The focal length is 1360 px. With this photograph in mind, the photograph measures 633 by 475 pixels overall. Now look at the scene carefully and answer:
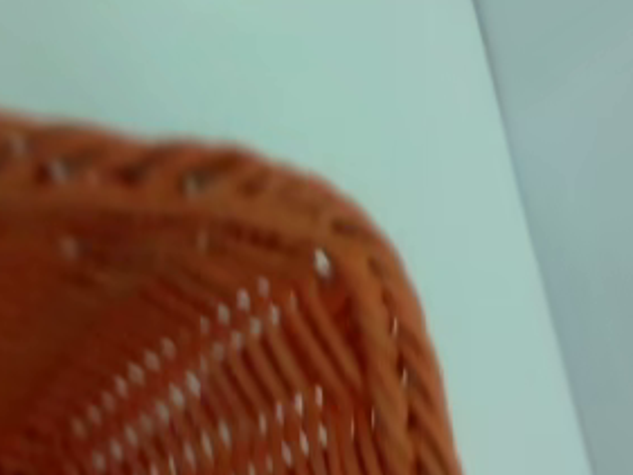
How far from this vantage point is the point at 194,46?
393 mm

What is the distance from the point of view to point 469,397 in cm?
39.2

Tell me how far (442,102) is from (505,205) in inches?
1.57

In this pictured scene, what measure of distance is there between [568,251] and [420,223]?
0.161 ft

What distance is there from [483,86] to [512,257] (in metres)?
0.067

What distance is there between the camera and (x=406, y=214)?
413 mm

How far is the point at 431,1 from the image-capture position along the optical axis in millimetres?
471

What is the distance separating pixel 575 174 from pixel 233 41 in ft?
0.378

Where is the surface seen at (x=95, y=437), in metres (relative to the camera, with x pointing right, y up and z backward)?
(-0.049, -0.044, -0.299)

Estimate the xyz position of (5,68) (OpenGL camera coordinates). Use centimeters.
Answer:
(-8.0, 4.3, -34.7)

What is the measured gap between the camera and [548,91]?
0.445 meters

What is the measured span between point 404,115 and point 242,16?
62mm

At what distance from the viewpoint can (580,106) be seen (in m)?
0.432

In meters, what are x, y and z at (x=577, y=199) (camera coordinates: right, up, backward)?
(0.081, 0.012, -0.427)

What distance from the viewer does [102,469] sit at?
30.0 cm

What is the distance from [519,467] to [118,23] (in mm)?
168

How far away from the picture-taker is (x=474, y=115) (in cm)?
45.5

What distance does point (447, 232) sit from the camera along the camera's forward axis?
0.420 m
